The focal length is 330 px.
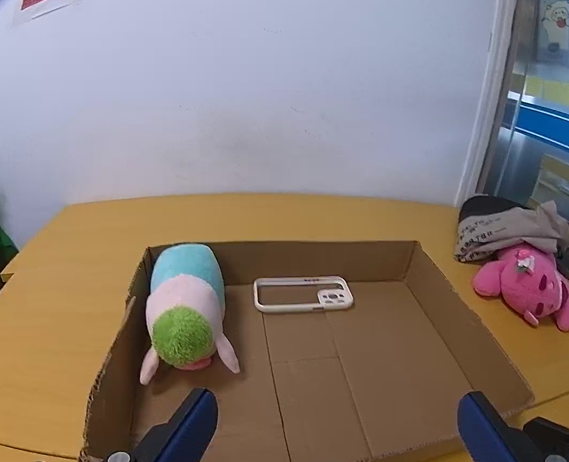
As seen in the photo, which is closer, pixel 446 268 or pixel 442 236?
pixel 446 268

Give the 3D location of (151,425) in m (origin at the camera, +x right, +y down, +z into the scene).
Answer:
(-0.148, 0.191, 0.283)

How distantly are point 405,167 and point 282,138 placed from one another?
387 mm

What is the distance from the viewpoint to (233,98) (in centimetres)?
84.1

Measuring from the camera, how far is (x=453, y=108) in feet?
2.93

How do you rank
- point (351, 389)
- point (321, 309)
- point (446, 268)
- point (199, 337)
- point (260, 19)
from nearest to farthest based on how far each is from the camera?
1. point (199, 337)
2. point (351, 389)
3. point (321, 309)
4. point (446, 268)
5. point (260, 19)

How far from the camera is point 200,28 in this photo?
0.74 meters

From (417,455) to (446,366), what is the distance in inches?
7.15

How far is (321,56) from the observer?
2.661 ft

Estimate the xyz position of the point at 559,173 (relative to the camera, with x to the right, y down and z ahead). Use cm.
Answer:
(76.5, -21.6, 70.3)

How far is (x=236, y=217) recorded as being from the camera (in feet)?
2.62

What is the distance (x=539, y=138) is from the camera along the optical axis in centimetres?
77.1

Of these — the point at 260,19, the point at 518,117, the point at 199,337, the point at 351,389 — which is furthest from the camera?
the point at 518,117

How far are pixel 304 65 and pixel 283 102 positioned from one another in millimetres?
117

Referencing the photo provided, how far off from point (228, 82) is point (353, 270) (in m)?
0.61

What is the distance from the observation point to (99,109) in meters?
0.79

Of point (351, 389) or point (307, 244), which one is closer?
point (351, 389)

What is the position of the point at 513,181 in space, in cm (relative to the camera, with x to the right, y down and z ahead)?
(74.5, -20.3, 91.3)

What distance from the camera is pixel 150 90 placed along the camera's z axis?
0.80m

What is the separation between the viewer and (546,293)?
43.3 cm

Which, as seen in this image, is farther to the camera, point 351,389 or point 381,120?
point 381,120

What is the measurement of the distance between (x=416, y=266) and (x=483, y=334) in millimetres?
198

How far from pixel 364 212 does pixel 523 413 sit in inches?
25.87
